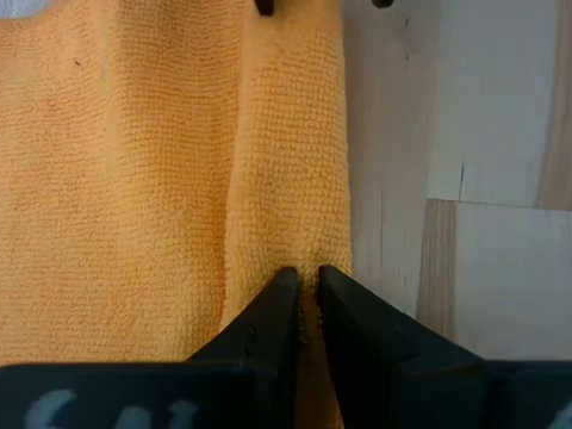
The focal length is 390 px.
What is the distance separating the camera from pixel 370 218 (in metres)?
0.12

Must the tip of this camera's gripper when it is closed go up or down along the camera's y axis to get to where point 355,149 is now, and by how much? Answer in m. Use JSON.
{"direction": "up", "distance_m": 0.041}

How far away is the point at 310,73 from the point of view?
0.11 meters

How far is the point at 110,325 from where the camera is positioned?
0.12 metres

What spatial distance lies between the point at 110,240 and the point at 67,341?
35mm

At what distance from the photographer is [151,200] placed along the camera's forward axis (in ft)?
0.39

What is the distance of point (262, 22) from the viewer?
4.78 inches

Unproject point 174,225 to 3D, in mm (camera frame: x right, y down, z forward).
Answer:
(-35, 4, 118)

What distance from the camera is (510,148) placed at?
4.62 inches

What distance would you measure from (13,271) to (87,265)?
0.090ft

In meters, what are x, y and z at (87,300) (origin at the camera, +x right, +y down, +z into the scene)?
(-0.064, 0.028, 0.121)

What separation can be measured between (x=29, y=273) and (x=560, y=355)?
0.533ft

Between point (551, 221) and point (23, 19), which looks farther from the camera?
point (23, 19)

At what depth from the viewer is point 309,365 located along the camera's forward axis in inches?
4.00

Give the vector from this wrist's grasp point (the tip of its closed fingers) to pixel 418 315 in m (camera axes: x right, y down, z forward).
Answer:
(0.033, 0.009, 0.004)

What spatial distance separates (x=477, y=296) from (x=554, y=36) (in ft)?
0.27

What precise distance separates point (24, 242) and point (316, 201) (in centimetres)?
10.1

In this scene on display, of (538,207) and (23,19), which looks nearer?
(538,207)

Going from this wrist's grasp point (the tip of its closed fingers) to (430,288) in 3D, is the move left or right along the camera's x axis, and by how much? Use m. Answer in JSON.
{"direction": "right", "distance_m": 0.037}

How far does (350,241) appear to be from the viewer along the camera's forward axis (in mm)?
121

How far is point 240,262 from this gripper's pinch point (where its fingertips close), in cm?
2.0

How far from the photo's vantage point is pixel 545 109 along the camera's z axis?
0.385ft

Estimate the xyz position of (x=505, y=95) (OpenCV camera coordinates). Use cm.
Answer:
(6.7, -3.6, 12.0)

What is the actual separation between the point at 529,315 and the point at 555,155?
47 millimetres
